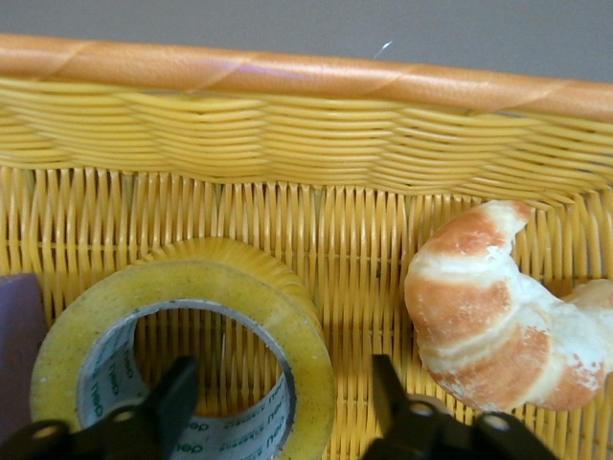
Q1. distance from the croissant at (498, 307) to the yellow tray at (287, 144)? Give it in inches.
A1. 4.1 inches

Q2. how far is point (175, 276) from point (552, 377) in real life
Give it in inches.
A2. 5.9 inches

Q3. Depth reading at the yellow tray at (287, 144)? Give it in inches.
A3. 5.5 inches

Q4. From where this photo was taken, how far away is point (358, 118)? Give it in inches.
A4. 4.7 inches

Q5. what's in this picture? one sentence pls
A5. A wrist camera view into a yellow woven basket holding a roll of yellowish tape, a croissant and part of a purple object, with dark gripper fingers at the bottom edge.

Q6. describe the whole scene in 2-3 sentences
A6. The camera looks into a yellow wicker-style basket with an orange-brown rim, and a plain grey surface is visible beyond it. A roll of yellowish packing tape sits at lower left with part of a purple object at the left edge, and a croissant is on the right, cut off by the frame. Two dark gripper fingers show at the bottom, blurry and apart.

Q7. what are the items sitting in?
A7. a yellow woven basket

